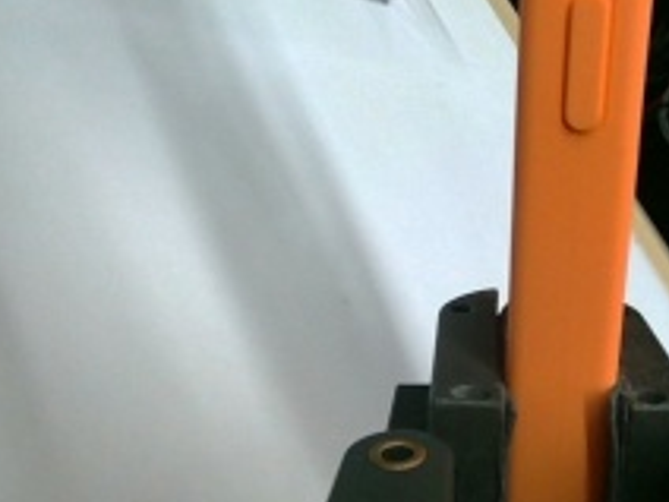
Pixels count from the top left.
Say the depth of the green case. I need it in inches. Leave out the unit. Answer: Not found.
Give the pixel coordinates of the case. Answer: (579, 156)
